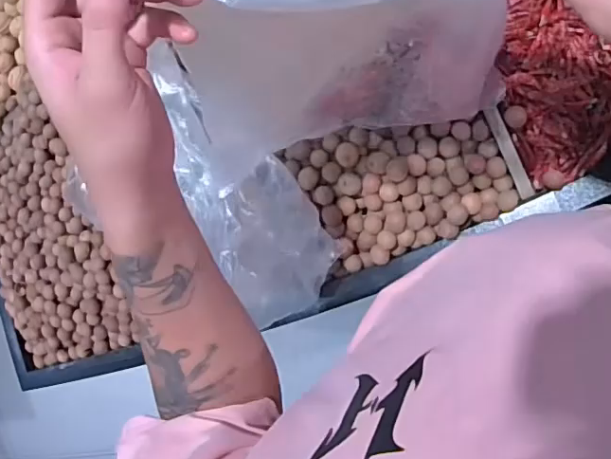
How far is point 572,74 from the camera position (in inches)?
20.55

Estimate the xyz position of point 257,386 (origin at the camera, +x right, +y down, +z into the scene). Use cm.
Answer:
(-3.5, 11.5, 41.2)

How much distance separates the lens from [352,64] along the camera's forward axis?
40.9cm

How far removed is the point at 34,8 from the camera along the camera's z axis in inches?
9.29

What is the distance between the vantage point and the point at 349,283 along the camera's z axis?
63.8cm

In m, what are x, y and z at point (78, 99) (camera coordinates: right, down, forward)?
(-0.102, -0.054, 0.241)

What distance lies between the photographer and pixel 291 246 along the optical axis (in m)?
0.598

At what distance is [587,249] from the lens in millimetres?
373

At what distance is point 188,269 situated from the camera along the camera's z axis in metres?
0.336

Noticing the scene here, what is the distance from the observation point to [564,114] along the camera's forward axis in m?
0.529

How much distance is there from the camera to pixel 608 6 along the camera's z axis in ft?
0.671
